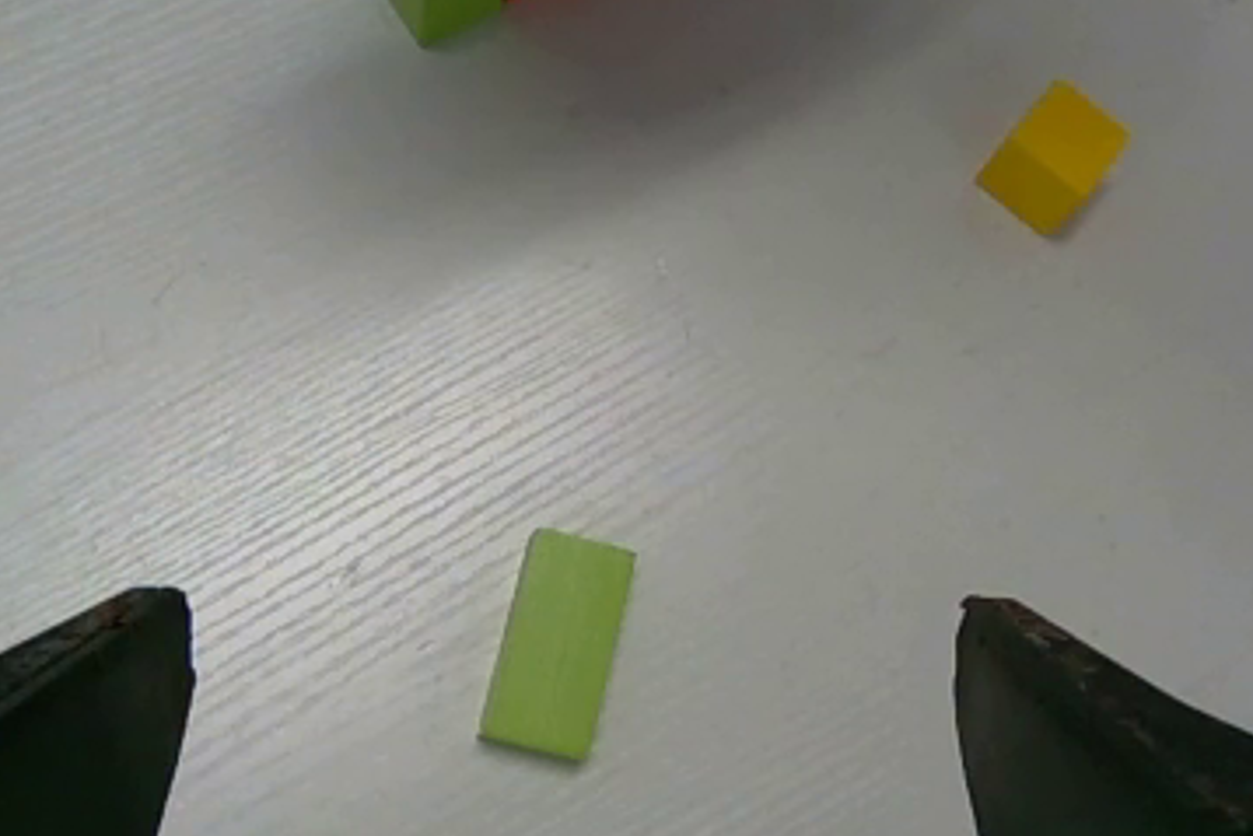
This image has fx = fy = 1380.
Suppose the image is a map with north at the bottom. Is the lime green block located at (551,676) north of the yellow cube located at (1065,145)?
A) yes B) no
A) yes
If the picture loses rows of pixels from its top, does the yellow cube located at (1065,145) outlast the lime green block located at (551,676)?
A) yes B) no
B) no
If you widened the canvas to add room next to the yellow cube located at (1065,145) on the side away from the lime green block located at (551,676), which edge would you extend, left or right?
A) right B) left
A) right
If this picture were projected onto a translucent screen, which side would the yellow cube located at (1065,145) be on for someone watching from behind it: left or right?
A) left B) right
A) left
